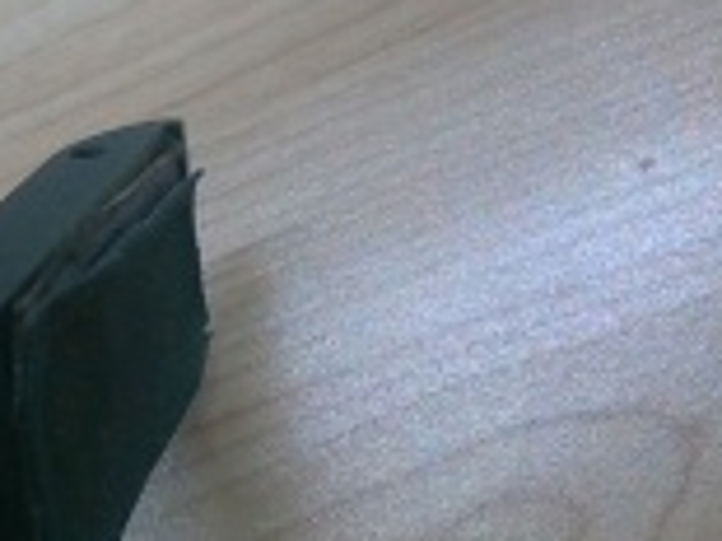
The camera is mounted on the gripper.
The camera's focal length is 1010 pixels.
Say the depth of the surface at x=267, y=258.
Seen from the camera, the surface at x=267, y=258 lies at a depth of 11.8 centimeters.
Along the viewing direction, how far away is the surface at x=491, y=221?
The estimated depth of the surface at x=491, y=221 from the camera is 11.5 centimeters.
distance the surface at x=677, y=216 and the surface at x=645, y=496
From the surface at x=677, y=216 to the surface at x=645, y=496 it is 3.2 centimeters.
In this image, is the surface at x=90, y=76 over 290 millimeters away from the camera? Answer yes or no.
no
